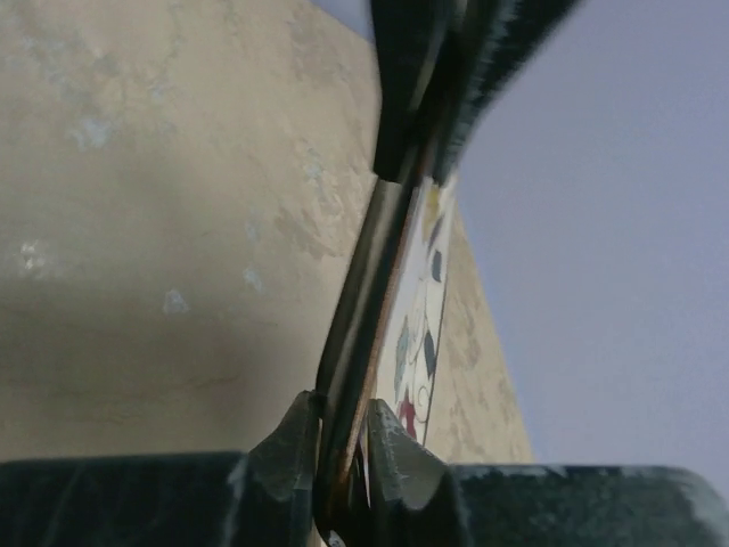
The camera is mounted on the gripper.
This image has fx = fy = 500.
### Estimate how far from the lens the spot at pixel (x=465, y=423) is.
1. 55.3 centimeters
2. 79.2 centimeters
1.

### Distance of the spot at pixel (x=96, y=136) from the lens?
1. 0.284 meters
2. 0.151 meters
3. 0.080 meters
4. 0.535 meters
1.

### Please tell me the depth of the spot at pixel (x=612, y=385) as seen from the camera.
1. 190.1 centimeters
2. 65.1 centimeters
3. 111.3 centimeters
2.

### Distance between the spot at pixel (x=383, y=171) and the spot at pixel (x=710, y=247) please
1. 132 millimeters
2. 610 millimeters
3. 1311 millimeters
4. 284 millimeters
2.

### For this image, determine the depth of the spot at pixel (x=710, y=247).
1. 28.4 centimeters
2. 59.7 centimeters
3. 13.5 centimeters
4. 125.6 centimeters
2.

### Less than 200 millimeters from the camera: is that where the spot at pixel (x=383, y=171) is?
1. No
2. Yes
2.

